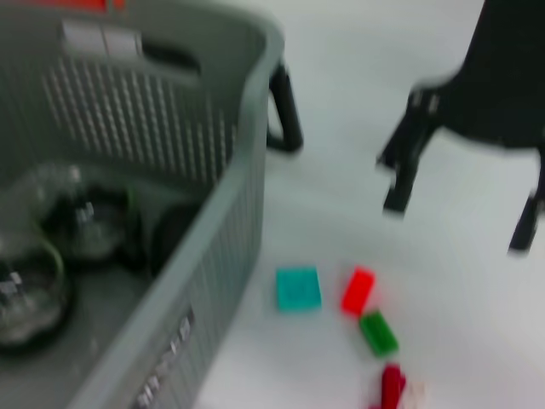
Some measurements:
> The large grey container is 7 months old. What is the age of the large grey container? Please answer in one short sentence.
The large grey container is 7 months old.
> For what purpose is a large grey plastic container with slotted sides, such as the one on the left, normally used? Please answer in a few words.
Storing and carrying items
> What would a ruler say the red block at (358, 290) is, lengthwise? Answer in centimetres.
3.4cm
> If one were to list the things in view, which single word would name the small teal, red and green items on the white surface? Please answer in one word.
Blocks
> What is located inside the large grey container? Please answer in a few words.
Clear, rounded, glass-like objects
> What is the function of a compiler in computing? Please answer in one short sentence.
A compiler translates source code into a form that a computer can execute.
